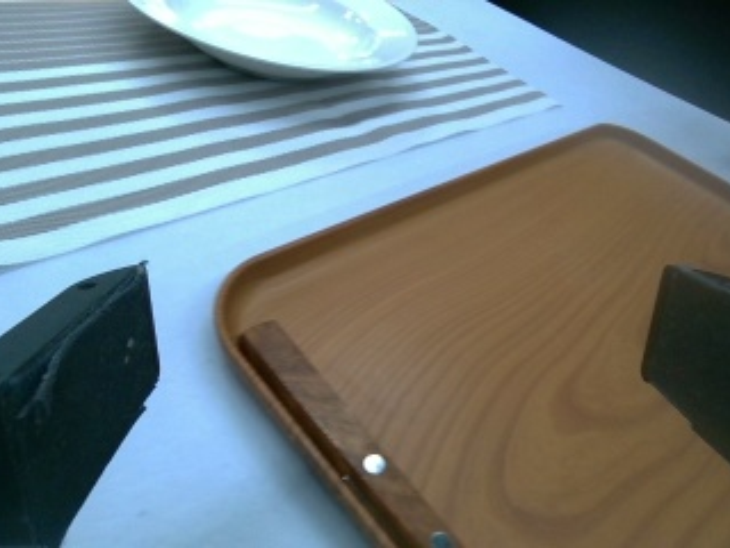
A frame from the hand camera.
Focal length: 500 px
How far would I have to move to get from the wooden-handled knife @ column 343, row 439 to the surface at column 78, row 147 in a straight line?
[a] 4.1 in [b] 13.9 in [c] 7.6 in
c
Taking the surface at column 379, row 318 as the closer one, how much farther is the surface at column 354, row 97?
[a] 2.7 in [b] 5.8 in
b
Need the farther of the surface at column 544, row 46 and the wooden-handled knife @ column 343, row 439 from the camera.
[a] the surface at column 544, row 46 [b] the wooden-handled knife @ column 343, row 439
a
What is the depth value of the surface at column 432, row 409?
[a] 4.8 in [b] 7.0 in [c] 3.3 in
b
Say the depth of the surface at column 78, row 147.
[a] 16.7 in [b] 9.2 in
b
Checking: how far is the surface at column 722, row 480 from my camera right now?
[a] 14.1 in [b] 50.5 in [c] 26.7 in [d] 7.5 in
d
